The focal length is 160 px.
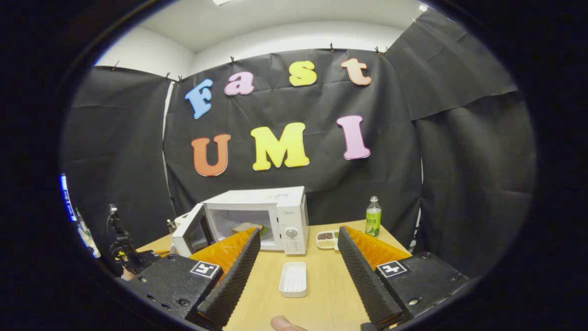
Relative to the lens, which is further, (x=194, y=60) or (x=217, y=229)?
(x=194, y=60)

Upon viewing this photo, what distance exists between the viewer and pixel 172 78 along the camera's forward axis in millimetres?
932

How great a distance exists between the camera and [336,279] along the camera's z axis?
34.9 cm

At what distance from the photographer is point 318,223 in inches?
35.89

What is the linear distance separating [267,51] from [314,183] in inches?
48.42

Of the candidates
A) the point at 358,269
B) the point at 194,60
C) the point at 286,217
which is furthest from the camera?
the point at 194,60

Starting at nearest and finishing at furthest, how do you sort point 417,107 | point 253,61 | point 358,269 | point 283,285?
point 358,269, point 283,285, point 417,107, point 253,61

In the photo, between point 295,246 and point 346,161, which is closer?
point 295,246

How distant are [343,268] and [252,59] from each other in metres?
1.515

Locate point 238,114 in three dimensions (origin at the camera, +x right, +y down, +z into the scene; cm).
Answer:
(-37.0, -39.1, 97.7)

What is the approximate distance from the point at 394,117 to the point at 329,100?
0.455 meters

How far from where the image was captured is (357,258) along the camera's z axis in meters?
0.088

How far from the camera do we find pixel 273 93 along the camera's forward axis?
962mm

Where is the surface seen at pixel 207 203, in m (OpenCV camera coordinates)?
(-0.348, 0.175, 0.558)

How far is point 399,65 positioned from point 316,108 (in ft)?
2.568

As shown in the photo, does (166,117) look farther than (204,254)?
Yes

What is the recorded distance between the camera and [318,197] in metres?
0.912

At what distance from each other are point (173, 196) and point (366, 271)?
135.4 centimetres

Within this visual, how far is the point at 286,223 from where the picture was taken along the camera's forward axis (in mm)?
499

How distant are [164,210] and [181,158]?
1.597 ft

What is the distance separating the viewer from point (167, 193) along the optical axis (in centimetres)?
93.5

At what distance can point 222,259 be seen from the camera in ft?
0.273

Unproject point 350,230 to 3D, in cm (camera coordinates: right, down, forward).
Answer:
(5.4, 7.0, 13.4)
